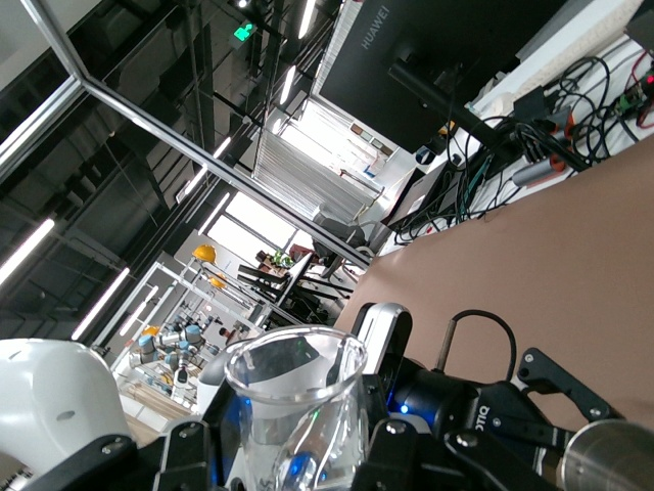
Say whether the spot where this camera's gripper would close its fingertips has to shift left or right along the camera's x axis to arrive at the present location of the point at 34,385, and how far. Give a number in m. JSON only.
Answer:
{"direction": "left", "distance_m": 0.233}

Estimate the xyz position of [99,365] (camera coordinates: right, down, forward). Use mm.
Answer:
(-226, 116, 385)

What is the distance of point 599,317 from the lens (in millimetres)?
399

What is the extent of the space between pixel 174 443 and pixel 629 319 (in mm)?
415

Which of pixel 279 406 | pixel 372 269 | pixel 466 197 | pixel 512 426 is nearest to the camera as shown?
pixel 279 406

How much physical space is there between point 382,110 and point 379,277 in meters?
0.480

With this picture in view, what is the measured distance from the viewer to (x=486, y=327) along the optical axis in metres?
0.564

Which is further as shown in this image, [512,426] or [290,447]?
[512,426]

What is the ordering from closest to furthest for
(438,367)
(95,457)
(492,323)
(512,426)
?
(95,457) → (512,426) → (438,367) → (492,323)

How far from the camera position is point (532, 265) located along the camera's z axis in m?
0.551

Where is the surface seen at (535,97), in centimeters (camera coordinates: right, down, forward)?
(42.7, -30.9, 81.1)

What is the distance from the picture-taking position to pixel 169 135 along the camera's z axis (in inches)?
51.79

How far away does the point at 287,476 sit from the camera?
0.451 feet

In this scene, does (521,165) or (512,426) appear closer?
(512,426)

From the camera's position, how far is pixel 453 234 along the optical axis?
88.2 cm

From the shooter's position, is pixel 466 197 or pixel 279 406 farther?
pixel 466 197

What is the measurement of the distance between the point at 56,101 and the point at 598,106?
143.8 centimetres

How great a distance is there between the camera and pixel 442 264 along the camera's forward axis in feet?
2.748

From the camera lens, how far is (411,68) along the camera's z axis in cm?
83.2

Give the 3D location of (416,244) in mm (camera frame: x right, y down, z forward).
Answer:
(234, -6, 1068)

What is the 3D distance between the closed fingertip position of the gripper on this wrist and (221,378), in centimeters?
12.1

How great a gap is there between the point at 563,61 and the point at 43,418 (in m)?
1.069

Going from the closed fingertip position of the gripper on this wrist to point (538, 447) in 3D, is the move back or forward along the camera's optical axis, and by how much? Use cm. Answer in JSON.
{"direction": "forward", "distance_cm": 6.4}

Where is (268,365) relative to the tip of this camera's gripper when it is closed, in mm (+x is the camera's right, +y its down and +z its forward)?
(-15, -10, 2)

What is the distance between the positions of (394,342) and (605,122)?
0.550 metres

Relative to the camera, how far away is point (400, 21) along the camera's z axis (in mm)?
820

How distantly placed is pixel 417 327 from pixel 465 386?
505 millimetres
